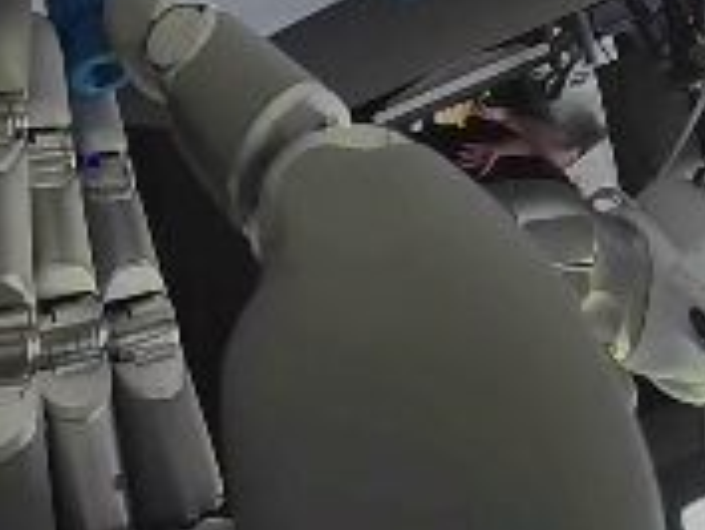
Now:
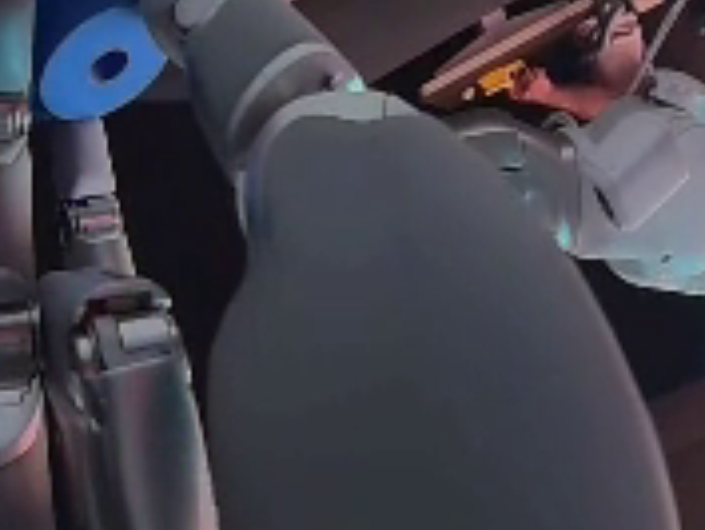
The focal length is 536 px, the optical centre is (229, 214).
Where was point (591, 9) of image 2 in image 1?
[546, 56]
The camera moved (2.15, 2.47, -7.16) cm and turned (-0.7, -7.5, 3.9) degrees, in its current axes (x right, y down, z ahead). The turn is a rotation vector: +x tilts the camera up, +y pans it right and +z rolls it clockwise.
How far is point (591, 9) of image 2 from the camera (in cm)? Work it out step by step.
Match in image 1: (546, 56)
Lens distortion: too large to triangulate
Estimated depth ≈ 131.8 cm
